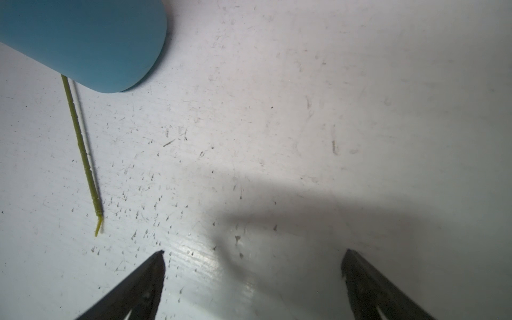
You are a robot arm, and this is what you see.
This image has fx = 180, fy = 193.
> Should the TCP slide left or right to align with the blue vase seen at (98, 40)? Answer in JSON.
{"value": "left"}
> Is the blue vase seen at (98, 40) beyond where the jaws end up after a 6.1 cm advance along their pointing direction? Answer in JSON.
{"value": true}
